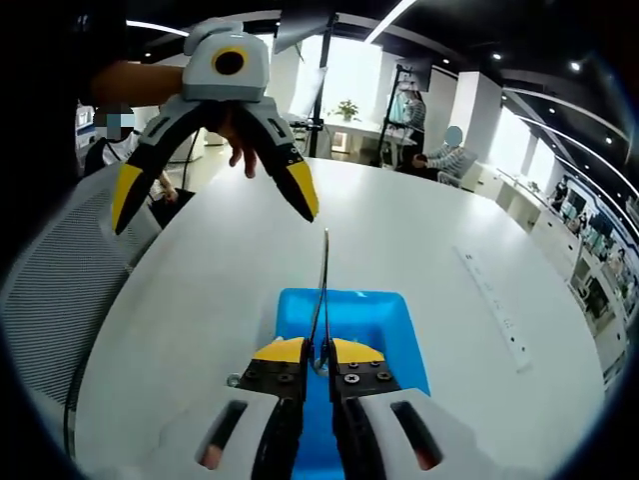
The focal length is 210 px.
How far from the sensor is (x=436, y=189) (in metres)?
0.676

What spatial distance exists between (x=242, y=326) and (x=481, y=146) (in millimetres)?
4624

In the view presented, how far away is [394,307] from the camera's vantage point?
200 mm

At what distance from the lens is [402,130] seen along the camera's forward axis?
1.812m

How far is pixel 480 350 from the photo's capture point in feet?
0.645

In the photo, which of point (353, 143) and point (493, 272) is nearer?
point (493, 272)

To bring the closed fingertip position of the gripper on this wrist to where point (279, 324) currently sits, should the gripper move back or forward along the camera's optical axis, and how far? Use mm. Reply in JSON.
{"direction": "forward", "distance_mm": 36}

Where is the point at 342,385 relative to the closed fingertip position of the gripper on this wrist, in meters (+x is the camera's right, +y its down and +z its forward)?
(0.004, -0.009, -0.060)

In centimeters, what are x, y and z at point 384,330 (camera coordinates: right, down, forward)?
(6.9, 9.3, 20.8)

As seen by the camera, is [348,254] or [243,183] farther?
[243,183]

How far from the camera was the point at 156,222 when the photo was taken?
294mm

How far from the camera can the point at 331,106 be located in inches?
107.65

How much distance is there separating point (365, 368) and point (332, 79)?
4.052 metres

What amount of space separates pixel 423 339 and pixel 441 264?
6.65 inches

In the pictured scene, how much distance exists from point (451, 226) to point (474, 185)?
3.408 m

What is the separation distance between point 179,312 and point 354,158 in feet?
9.906

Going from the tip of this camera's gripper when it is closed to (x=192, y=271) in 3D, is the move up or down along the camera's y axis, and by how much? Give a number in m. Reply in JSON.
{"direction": "up", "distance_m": 0.025}

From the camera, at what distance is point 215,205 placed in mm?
385

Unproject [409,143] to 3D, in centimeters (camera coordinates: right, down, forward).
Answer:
(95.0, -107.6, 193.3)

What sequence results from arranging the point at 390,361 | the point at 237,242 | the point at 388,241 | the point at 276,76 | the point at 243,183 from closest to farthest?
the point at 390,361
the point at 237,242
the point at 388,241
the point at 243,183
the point at 276,76

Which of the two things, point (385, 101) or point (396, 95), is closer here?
point (396, 95)

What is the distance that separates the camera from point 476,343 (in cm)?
20.6

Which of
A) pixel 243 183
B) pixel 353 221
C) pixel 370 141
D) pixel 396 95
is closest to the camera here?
pixel 353 221

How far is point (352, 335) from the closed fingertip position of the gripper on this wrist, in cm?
9.7

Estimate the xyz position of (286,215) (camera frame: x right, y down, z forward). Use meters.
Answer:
(-0.065, -0.053, 0.386)

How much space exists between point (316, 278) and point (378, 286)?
0.284ft

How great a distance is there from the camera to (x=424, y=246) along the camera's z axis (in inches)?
14.54
